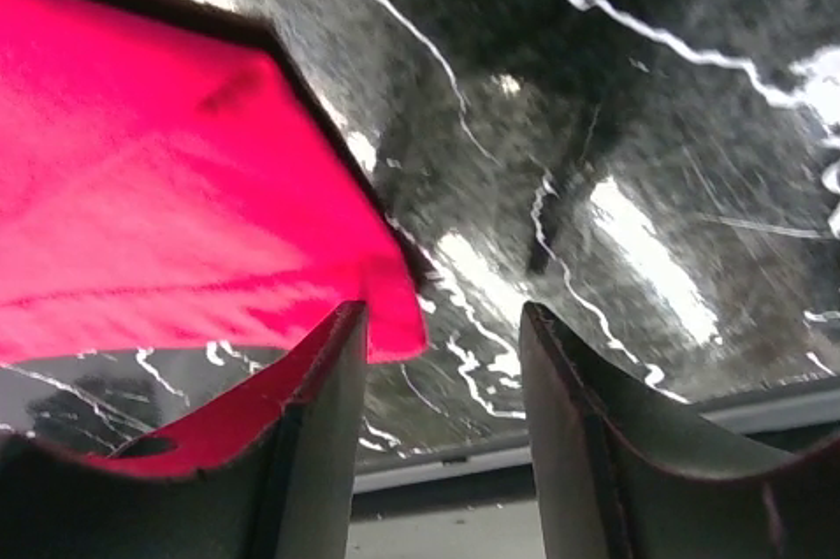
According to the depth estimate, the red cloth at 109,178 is fourteen centimetres from the camera.
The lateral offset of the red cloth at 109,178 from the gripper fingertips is seven centimetres to the left.
